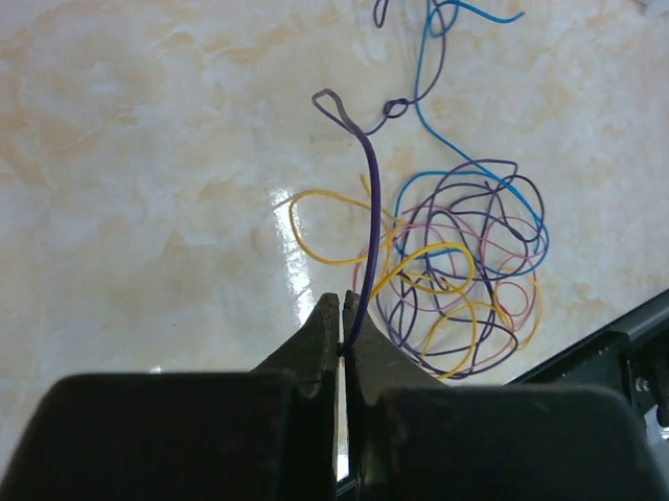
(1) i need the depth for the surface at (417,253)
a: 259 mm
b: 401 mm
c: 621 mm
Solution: a: 259 mm
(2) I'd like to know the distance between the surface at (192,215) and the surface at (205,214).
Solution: 6 mm
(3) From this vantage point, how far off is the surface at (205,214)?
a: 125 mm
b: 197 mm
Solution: b: 197 mm
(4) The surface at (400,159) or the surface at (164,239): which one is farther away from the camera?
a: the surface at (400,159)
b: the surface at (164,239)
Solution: a: the surface at (400,159)
